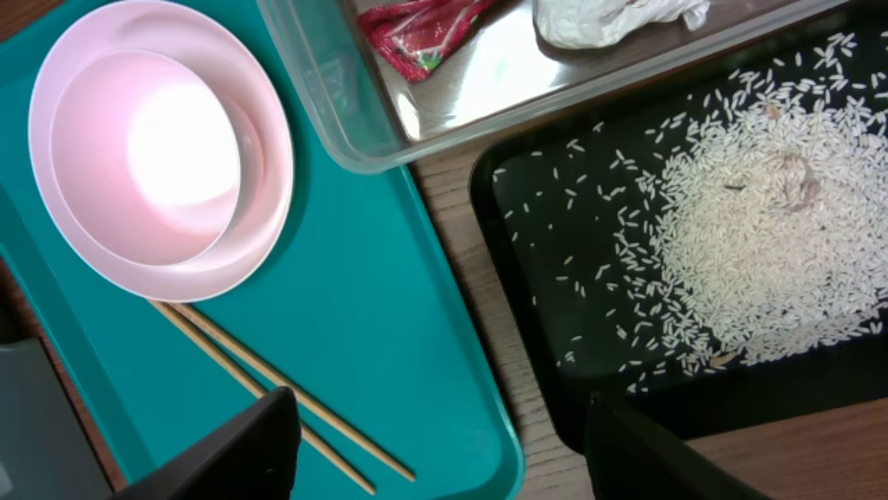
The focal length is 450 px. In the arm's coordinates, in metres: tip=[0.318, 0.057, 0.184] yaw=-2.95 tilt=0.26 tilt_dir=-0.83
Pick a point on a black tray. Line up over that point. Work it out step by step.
Black tray: pixel (834, 377)
Spot straight below the gripper: (483, 242)
Offset right in the picture ≈ 0.196 m
Offset up in the picture ≈ -0.065 m
Picture right, in the arm's axes = (cos(yaw), sin(yaw)) = (cos(-2.95), sin(-2.95)) = (-0.982, -0.190)
Picture up, in the arm's axes = (-sin(yaw), cos(yaw)) = (0.190, -0.982)
Move = offset right · picture right + offset up · picture up = 0.196 · (-0.982, -0.190) + (-0.065) · (0.190, -0.982) = (-0.205, 0.027) m
Goal = tip + move = (0.318, 0.057) + (-0.205, 0.027) = (0.113, 0.084) m
Distance to move = √((-0.205)² + 0.027²) = 0.207 m
Lined up before the move (within 0.02 m)? 0.207 ≥ 0.02, so no
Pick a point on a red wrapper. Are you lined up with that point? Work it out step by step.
Red wrapper: pixel (414, 29)
Spot straight below the gripper: (483, 242)
Offset right in the picture ≈ -0.042 m
Offset up in the picture ≈ 0.120 m
Picture right, in the arm's axes = (cos(yaw), sin(yaw)) = (cos(-2.95), sin(-2.95)) = (-0.982, -0.190)
Picture up, in the arm's axes = (-sin(yaw), cos(yaw)) = (0.190, -0.982)
Move = offset right · picture right + offset up · picture up = -0.042 · (-0.982, -0.190) + 0.120 · (0.190, -0.982) = (0.064, -0.110) m
Goal = tip + move = (0.318, 0.057) + (0.064, -0.110) = (0.382, -0.053) m
Distance to move = √(0.064² + (-0.110)²) = 0.127 m
Lined up (within 0.02 m)? 0.127 ≥ 0.02, so no
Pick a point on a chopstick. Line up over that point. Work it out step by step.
Chopstick: pixel (164, 307)
Spot straight below the gripper: (483, 242)
Offset right in the picture ≈ -0.227 m
Offset up in the picture ≈ -0.057 m
Picture right, in the arm's axes = (cos(yaw), sin(yaw)) = (cos(-2.95), sin(-2.95)) = (-0.982, -0.190)
Picture up, in the arm's axes = (-sin(yaw), cos(yaw)) = (0.190, -0.982)
Move = offset right · picture right + offset up · picture up = -0.227 · (-0.982, -0.190) + (-0.057) · (0.190, -0.982) = (0.212, 0.099) m
Goal = tip + move = (0.318, 0.057) + (0.212, 0.099) = (0.530, 0.156) m
Distance to move = √(0.212² + 0.099²) = 0.234 m
Lined up before the move (within 0.02 m)? 0.234 ≥ 0.02, so no
